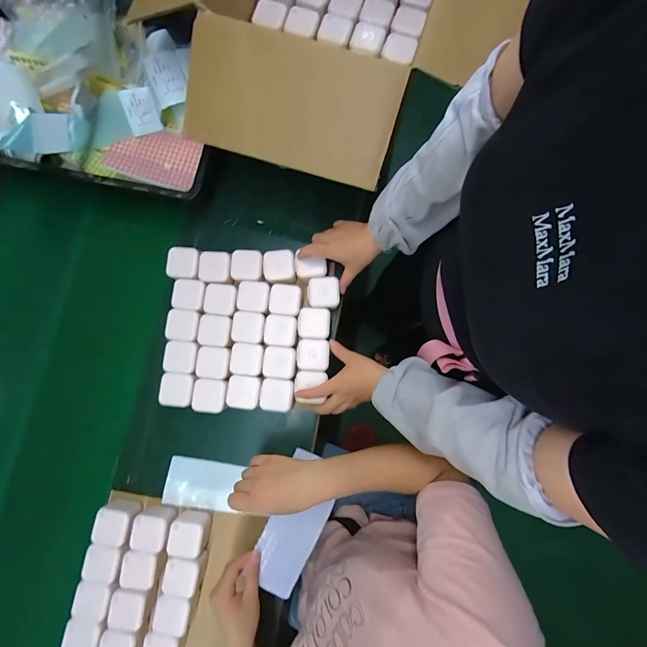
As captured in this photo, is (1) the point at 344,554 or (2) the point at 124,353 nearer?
(1) the point at 344,554

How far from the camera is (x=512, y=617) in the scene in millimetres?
315

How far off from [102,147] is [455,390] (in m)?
0.78

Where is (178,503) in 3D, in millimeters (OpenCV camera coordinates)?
(-250, 311, 546)

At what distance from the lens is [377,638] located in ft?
1.15

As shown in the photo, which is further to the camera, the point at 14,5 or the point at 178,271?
the point at 14,5

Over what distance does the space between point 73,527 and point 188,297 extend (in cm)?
58.0

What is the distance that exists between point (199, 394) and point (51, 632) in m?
0.54

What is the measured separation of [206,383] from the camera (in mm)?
540

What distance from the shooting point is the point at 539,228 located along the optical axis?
220 mm

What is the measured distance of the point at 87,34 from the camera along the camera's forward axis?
2.024ft

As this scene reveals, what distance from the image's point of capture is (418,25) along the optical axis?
53.7 centimetres

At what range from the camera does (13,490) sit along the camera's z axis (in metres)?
0.66

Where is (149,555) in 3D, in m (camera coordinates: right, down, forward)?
(-0.276, 0.368, 0.501)

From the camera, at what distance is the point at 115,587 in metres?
0.50

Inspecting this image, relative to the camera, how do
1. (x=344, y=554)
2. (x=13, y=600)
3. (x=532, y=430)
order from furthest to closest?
(x=13, y=600), (x=344, y=554), (x=532, y=430)

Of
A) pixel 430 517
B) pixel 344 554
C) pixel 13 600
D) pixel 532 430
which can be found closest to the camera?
pixel 532 430

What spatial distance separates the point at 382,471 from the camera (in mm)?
447

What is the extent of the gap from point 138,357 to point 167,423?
27.7 centimetres

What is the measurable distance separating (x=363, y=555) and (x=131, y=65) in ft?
3.18

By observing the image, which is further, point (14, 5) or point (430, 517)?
point (14, 5)

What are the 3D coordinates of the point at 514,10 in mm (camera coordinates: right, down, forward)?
(305, -500, 504)

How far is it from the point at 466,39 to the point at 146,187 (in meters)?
0.59
